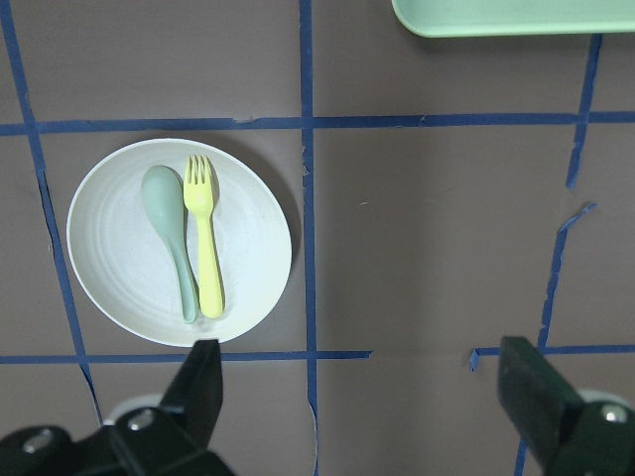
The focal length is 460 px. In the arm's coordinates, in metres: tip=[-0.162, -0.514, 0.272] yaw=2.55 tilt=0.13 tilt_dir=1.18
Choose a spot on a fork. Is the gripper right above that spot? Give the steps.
Fork: pixel (196, 182)
Going straight down, the gripper lands at: (337, 180)
Offset right in the image ≈ -0.121 m
Offset up in the image ≈ 0.003 m
Image right, in the arm's axes = (cos(yaw), sin(yaw)) = (cos(2.55), sin(2.55)) = (-0.830, 0.558)
Image up, in the arm's axes = (-sin(yaw), cos(yaw)) = (-0.558, -0.830)
Move = offset right × image right + offset up × image up = -0.121 × (-0.830, 0.558) + 0.003 × (-0.558, -0.830) = (0.099, -0.070) m
Goal = tip + move = (-0.162, -0.514) + (0.099, -0.070) = (-0.063, -0.584) m
Distance to move = √(0.099² + (-0.070)²) = 0.121 m
Lined up (within 0.02 m)? 0.121 ≥ 0.02, so no
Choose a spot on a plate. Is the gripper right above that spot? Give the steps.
Plate: pixel (122, 263)
Going straight down, the gripper lands at: (337, 180)
Offset right in the image ≈ -0.202 m
Offset up in the image ≈ -0.073 m
Image right, in the arm's axes = (cos(yaw), sin(yaw)) = (cos(2.55), sin(2.55)) = (-0.830, 0.558)
Image up, in the arm's axes = (-sin(yaw), cos(yaw)) = (-0.558, -0.830)
Move = offset right × image right + offset up × image up = -0.202 × (-0.830, 0.558) + (-0.073) × (-0.558, -0.830) = (0.208, -0.052) m
Goal = tip + move = (-0.162, -0.514) + (0.208, -0.052) = (0.046, -0.566) m
Distance to move = √(0.208² + (-0.052)²) = 0.214 m
Lined up (within 0.02 m)? 0.214 ≥ 0.02, so no
